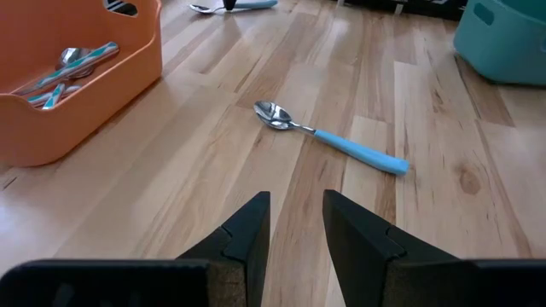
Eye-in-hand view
After a 4 inches push forward along its pointing axis, is the end effector still shy of the light blue spoon handle at (387, 163)?
=> Yes
Do I correct left or right to get aligned with the light blue spoon handle at (387, 163)?
=> Right
